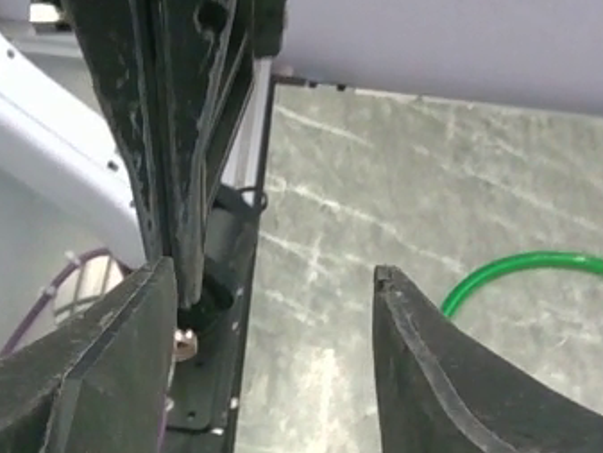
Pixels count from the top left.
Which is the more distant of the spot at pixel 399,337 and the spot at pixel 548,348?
spot at pixel 548,348

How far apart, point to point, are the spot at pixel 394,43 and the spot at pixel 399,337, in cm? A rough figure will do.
70

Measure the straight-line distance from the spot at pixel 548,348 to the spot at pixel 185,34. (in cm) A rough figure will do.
55

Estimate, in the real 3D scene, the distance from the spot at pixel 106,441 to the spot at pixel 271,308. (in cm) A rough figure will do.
56

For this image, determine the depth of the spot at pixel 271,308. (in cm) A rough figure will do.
66

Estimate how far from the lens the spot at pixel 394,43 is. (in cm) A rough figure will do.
77

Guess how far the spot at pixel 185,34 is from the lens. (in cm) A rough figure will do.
19

